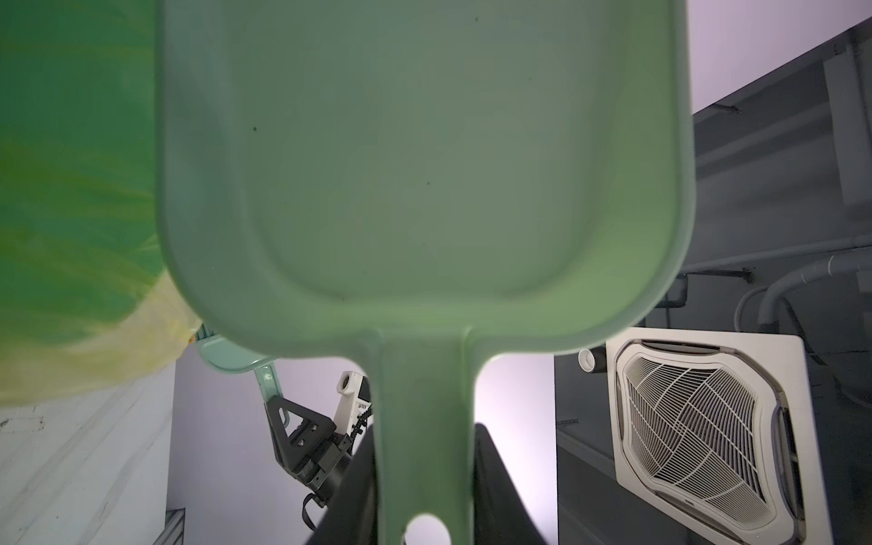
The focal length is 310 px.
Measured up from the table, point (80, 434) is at 0 millimetres.
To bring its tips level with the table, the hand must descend 341 millimetres.
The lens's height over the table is 315 millimetres.
